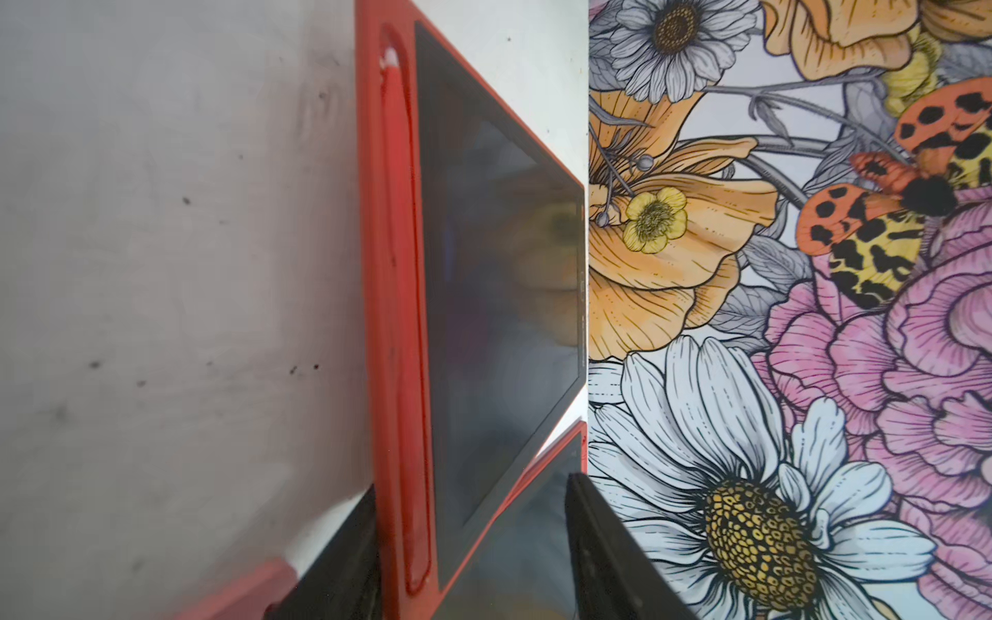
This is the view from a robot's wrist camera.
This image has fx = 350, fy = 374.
**Question:** whats the distance gripper tips -> the red tablet @ (x=473, y=222)
Roughly is fine. Reply in plain English.
**Answer:** The separation between the fingertips and the red tablet @ (x=473, y=222) measures 8 centimetres.

